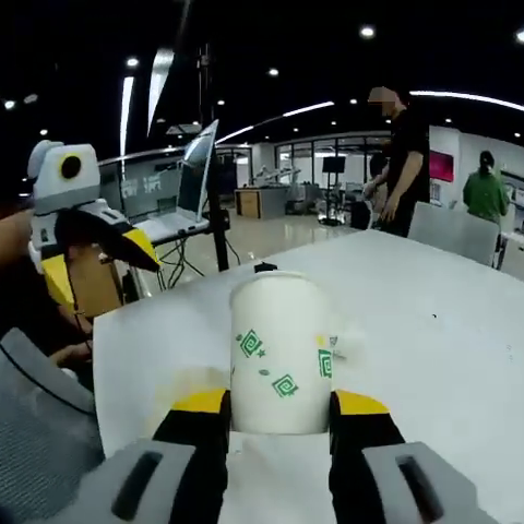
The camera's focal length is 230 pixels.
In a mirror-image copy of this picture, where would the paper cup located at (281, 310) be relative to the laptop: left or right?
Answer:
left
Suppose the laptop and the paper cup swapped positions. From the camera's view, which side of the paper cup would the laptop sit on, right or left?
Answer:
right
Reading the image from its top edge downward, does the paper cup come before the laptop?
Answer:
no
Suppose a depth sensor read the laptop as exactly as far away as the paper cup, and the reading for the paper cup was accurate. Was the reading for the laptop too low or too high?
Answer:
too low
